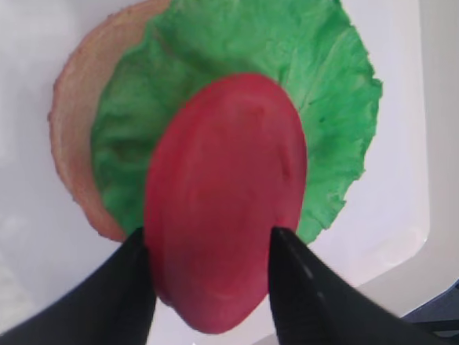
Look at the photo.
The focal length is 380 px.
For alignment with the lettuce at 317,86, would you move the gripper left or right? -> Right
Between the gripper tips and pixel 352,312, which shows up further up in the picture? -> The gripper tips
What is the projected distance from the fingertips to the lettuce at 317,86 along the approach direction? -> 3.8 centimeters
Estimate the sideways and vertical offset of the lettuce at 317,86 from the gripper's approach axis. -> Right by 3.8 centimeters, up by 4.2 centimeters
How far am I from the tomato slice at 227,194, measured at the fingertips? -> 1.8 centimeters
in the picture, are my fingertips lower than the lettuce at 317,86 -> Yes
